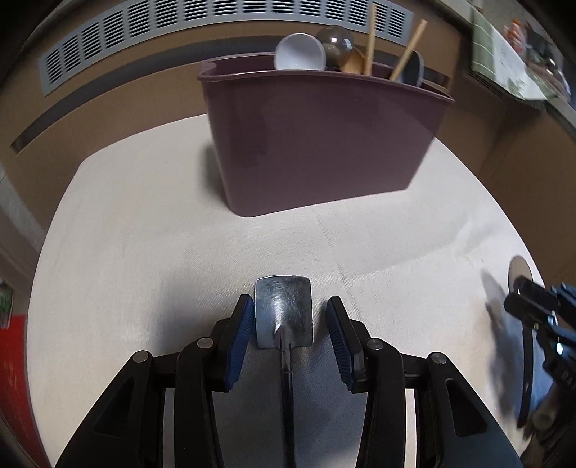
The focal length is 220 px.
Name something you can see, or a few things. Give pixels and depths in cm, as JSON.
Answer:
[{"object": "metal spatula", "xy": [284, 310], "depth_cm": 11.4}, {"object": "maroon utensil holder", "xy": [317, 144], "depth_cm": 12.6}]

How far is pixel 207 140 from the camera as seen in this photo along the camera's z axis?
8.94 inches

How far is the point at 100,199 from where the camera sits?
171mm

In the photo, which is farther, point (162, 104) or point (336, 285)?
point (162, 104)

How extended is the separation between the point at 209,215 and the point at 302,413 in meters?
0.15

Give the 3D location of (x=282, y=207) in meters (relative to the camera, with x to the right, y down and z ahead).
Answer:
(-0.005, -0.027, 0.166)

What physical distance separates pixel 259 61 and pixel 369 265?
174mm

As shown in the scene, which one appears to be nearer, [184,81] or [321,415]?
[321,415]

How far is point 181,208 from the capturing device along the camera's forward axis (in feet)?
0.55

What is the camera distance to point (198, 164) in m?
0.20

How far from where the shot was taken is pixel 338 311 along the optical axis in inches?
4.01

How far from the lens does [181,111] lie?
9.93 inches

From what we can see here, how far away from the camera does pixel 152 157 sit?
0.21 m

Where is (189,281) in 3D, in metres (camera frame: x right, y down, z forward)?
(-0.064, 0.025, 0.132)

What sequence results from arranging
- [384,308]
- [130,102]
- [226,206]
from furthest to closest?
[130,102]
[226,206]
[384,308]

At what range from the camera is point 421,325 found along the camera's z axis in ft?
0.40

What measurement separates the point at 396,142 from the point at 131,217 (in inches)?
8.90

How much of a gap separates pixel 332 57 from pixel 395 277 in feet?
0.56
